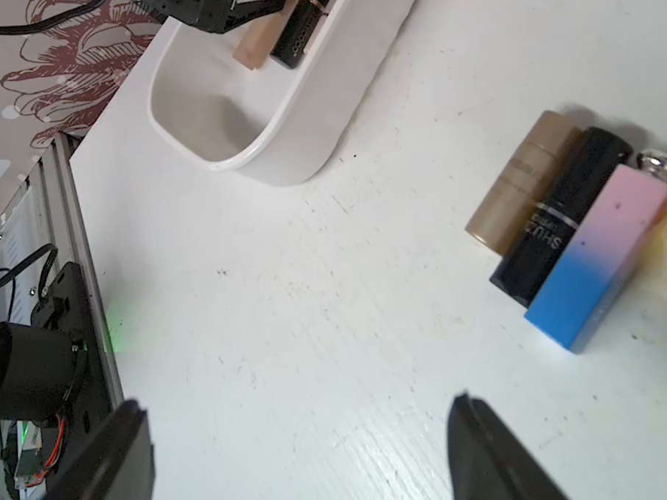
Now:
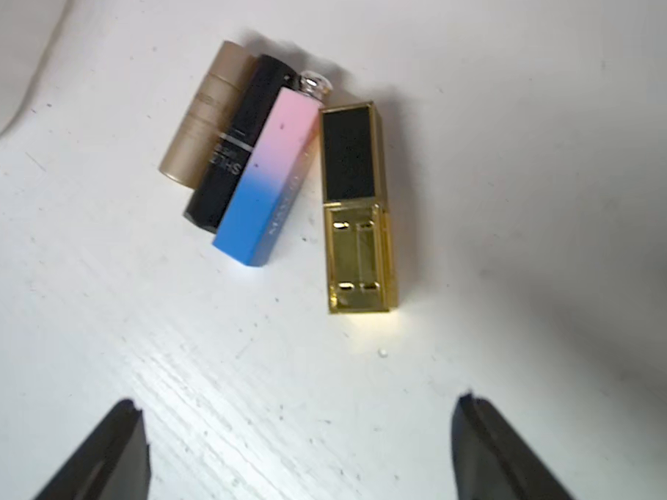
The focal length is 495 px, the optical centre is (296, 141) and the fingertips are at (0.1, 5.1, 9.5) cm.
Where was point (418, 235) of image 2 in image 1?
out of view
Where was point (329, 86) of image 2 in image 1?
out of view
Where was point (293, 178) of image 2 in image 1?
[628, 265]
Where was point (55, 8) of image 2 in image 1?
[370, 71]
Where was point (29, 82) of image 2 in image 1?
[341, 134]
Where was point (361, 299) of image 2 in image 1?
out of view
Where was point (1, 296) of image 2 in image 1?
[300, 317]
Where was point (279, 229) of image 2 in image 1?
[603, 317]
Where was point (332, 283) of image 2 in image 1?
out of view
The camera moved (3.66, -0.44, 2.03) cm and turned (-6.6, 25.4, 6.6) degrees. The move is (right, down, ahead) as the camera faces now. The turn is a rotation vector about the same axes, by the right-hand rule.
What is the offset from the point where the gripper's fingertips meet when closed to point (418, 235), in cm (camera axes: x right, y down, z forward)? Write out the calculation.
Same point in image 1: out of view, so can't triangulate
Depth by eye ≈ 19.9 cm
Right of the camera ≈ 4.9 cm
Down from the camera ≈ 3.6 cm
From the fingertips = (right, down, depth) - fingertips = (4.9, 3.6, 19.9) - (0.1, 5.1, 9.5) = (4.8, -1.5, 10.4) cm
If I closed now, would that point be between the fingertips? no
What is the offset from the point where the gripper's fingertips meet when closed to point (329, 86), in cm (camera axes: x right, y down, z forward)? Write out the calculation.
Same point in image 1: out of view, so can't triangulate
Depth by eye ≈ 21.5 cm
Right of the camera ≈ 1.4 cm
Down from the camera ≈ -2.2 cm
From the fingertips = (right, down, depth) - fingertips = (1.4, -2.2, 21.5) - (0.1, 5.1, 9.5) = (1.3, -7.3, 12.0) cm
If I closed now, would that point be between the fingertips? no
